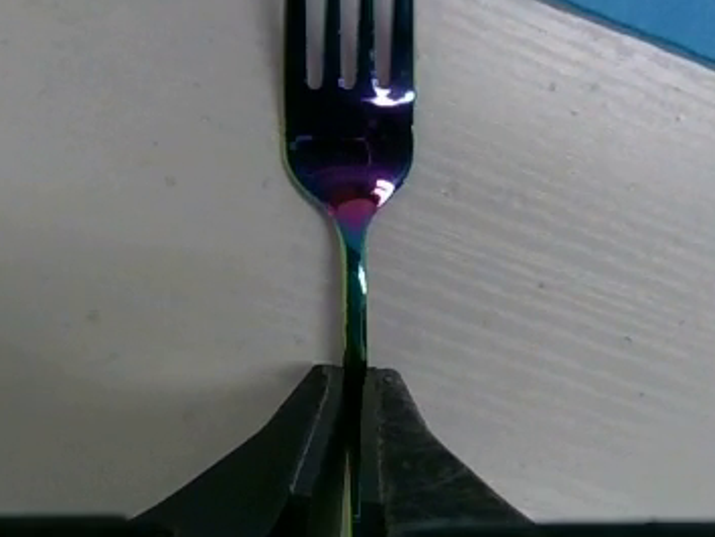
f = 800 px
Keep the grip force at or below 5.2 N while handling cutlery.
Prompt: Compute the depth of the point at (x=187, y=201) in camera coordinates. Answer in millimetres. No need to be exact.
Response: 145

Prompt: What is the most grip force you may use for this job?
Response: The most grip force I may use is 5.2 N.

Prompt: What distance is the iridescent fork at (x=349, y=142) from the camera at (millimetres)? No need to be exact.
Response: 144

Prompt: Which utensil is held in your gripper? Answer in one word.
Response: Fork

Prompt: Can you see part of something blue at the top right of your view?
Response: Yes, in the corner.

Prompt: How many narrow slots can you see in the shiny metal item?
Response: Three slots.

